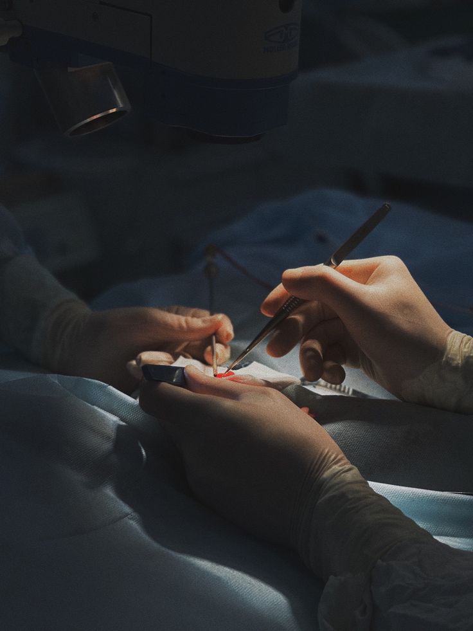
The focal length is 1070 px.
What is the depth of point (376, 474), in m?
0.587
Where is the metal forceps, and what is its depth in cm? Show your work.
Pixel: (329, 263)
Opposite edges: (225, 372), (388, 204)
Apparent size = √((388 - 225)² + (372 - 204)²) = 234 px
Physical size ≈ 14.5 cm
Depth = focal length × physical size / apparent size = 1070 × 14.5 / 234 = 66.3 cm
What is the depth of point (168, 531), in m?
0.547
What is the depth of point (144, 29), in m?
0.508
